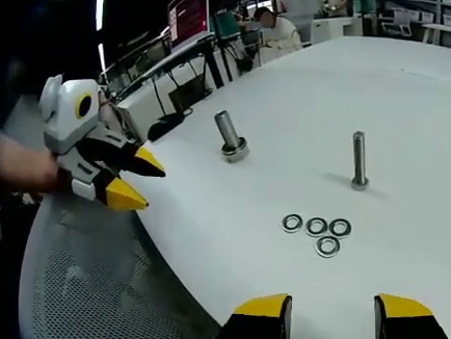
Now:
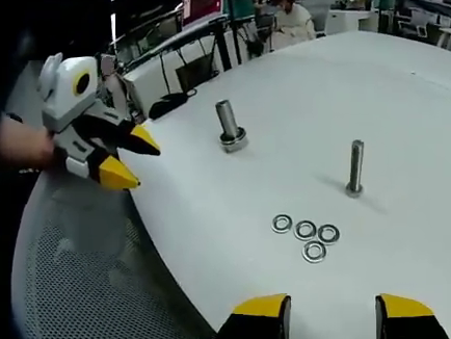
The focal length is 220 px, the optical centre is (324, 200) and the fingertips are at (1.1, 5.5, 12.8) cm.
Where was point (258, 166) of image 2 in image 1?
[260, 173]
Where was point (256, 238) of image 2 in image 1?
[264, 242]
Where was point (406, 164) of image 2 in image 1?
[407, 154]
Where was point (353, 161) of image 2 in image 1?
[356, 154]
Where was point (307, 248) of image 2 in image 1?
[320, 243]
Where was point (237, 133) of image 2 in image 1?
[238, 143]
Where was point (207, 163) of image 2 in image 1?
[210, 175]
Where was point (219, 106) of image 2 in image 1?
[218, 117]
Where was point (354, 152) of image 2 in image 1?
[356, 143]
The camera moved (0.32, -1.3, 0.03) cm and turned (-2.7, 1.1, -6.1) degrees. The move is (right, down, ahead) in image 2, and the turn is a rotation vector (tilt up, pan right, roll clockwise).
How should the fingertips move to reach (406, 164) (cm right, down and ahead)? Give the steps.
Same point in image 1: (407, 154)
Lens distortion: small
Without the rotation = (407, 154) rotated by (2.7, -1.1, 6.1) degrees = (408, 152)
Shift in y = 152 - 164 = -12 px
Pixels from centre = 152 - 200 = -48 px
Depth = (focal length · move down - pixels from centre · move ahead) / shift = (220 · (-1.3) - (-48) · 0.03) / (-12) = (-286 - (-1.44)) / (-12) = -284.56 / (-12) = 23.7 cm
Right of the camera ≈ 9.5 cm
Down from the camera ≈ -4.1 cm
Offset = (right, down, depth) - fingertips = (9.5, -4.1, 23.7) - (1.1, 5.5, 12.8) = (8.4, -9.6, 10.9) cm
Would the fingertips close on that exact spot? no
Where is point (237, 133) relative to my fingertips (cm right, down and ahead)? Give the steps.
Same point in image 1: (238, 143)
Lens distortion: large, but it has little effect on this depth
Without the rotation = (238, 143) rotated by (2.7, -1.1, 6.1) degrees = (239, 122)
Shift in y = 122 - 133 = -11 px
Pixels from centre = 122 - 200 = -78 px
Depth = (focal length · move down - pixels from centre · move ahead) / shift = (220 · (-1.3) - (-78) · 0.03) / (-11) = (-286 - (-2.34)) / (-11) = -283.66 / (-11) = 25.8 cm
Right of the camera ≈ -11.1 cm
Down from the camera ≈ -8.5 cm
Offset = (right, down, depth) - fingertips = (-11.1, -8.5, 25.8) - (1.1, 5.5, 12.8) = (-12.2, -14.0, 13.0) cm
Would the fingertips close on that exact spot? no
